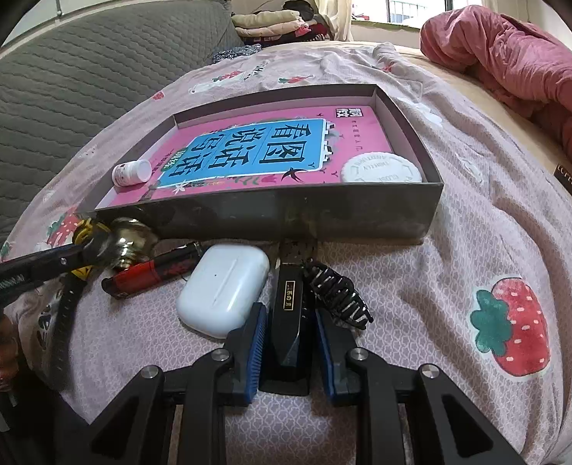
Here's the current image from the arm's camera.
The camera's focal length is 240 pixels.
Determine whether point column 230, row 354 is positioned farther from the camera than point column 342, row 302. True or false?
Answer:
false
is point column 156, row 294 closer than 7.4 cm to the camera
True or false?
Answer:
false
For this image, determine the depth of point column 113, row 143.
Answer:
38.2 cm
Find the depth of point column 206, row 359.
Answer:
7.0 cm
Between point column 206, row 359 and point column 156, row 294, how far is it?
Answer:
8.9 cm
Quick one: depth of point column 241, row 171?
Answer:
19.1 cm
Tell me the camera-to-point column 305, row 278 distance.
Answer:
11.4 cm
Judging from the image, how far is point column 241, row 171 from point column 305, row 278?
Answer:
11.6 cm
